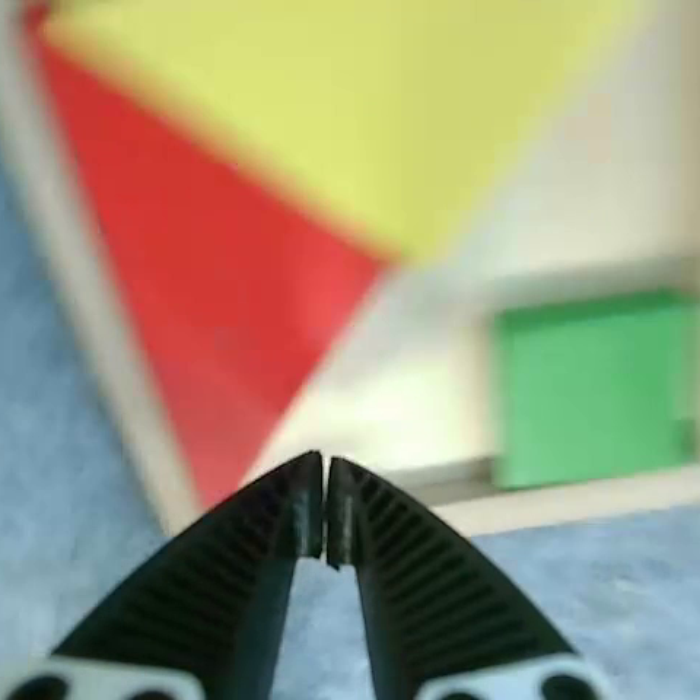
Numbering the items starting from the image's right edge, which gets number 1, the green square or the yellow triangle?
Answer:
the green square
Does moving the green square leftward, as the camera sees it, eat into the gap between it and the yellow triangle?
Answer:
yes
